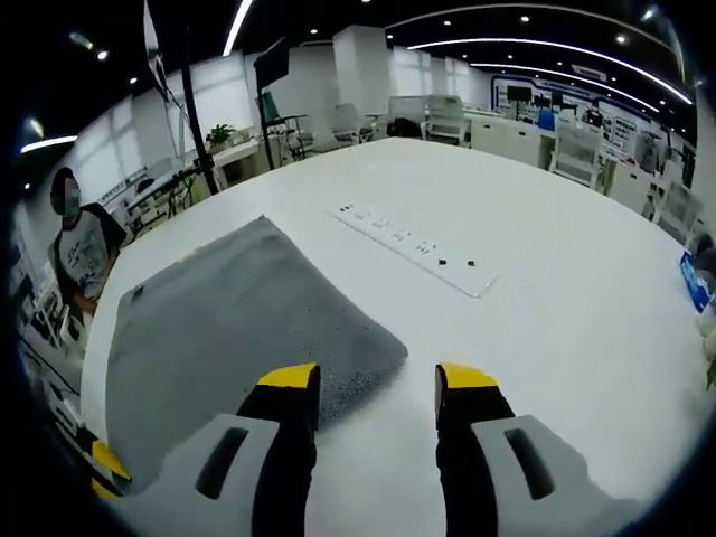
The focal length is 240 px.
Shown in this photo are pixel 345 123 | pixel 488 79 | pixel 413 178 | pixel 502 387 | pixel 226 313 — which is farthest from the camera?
pixel 488 79

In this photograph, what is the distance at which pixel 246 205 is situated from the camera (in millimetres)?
491

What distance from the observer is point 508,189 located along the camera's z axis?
425mm

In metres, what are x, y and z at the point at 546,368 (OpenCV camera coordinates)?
(0.146, 0.087, 0.142)

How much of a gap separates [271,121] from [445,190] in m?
1.713

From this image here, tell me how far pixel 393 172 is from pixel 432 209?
222 millimetres

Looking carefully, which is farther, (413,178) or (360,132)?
(360,132)

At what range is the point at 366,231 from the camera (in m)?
0.332

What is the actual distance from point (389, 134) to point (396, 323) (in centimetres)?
267.5

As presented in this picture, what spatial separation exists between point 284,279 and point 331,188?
29.0 cm

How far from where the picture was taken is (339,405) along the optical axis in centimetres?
14.9

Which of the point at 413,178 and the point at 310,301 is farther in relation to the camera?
the point at 413,178

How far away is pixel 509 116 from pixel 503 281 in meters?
6.365

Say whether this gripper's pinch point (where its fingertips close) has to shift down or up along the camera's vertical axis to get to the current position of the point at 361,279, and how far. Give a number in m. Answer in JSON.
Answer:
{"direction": "up", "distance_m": 0.038}

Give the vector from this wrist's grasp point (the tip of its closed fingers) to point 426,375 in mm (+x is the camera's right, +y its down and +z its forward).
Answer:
(31, 30, 34)

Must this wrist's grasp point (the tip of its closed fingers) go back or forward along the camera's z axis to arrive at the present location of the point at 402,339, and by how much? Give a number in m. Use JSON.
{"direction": "forward", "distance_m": 0.063}

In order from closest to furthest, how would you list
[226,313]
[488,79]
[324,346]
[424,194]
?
[324,346]
[226,313]
[424,194]
[488,79]

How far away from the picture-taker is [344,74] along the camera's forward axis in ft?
11.550

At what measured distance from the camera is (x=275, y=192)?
1.717 ft

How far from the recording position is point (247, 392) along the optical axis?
15.7 cm

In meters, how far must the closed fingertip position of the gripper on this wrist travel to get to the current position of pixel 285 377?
0.062

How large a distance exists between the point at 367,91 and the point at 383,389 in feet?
15.942

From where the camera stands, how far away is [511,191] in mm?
413

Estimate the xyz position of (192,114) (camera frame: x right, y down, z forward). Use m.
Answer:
(-0.664, -0.556, 0.565)

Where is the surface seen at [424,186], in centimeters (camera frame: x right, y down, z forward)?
(10.9, -15.5, 45.3)

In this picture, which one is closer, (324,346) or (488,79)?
(324,346)

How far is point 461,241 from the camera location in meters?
0.293
